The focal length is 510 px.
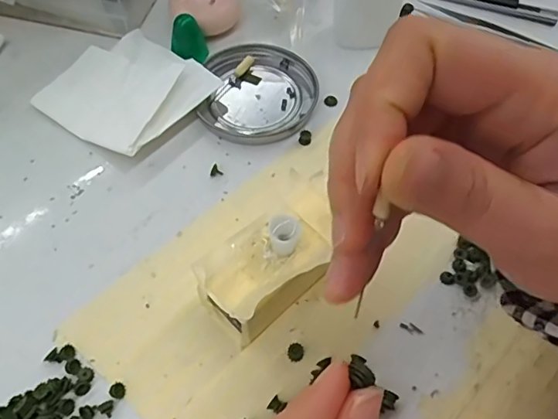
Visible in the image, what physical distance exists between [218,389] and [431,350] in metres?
0.10

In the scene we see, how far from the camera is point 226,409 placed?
22.7 cm

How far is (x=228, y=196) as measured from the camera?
0.29 meters

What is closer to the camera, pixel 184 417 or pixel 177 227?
pixel 184 417

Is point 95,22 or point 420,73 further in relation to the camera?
point 95,22

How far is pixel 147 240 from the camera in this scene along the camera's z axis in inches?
10.70

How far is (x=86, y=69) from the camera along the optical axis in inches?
12.98

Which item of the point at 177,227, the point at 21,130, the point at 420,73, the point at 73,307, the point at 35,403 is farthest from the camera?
the point at 21,130

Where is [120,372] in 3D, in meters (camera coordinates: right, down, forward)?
(-0.074, 0.076, 0.235)

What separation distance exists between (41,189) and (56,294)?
0.07 meters

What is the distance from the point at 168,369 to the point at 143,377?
0.038 feet

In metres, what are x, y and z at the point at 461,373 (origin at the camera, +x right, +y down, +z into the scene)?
(0.086, 0.077, 0.238)

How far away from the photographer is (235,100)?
33.0 centimetres

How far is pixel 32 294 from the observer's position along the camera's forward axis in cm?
25.5

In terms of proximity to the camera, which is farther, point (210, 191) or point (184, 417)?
point (210, 191)

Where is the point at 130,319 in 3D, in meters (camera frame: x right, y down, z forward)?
(-0.073, 0.054, 0.249)

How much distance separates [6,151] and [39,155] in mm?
20

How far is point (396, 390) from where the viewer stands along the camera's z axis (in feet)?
0.77

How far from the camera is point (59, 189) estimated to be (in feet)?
0.95

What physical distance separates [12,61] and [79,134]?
8.8cm

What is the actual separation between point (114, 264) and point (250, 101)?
13.3 centimetres

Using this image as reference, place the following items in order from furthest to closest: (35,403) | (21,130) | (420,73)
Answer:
(21,130) > (35,403) > (420,73)

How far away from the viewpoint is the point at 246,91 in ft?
1.09
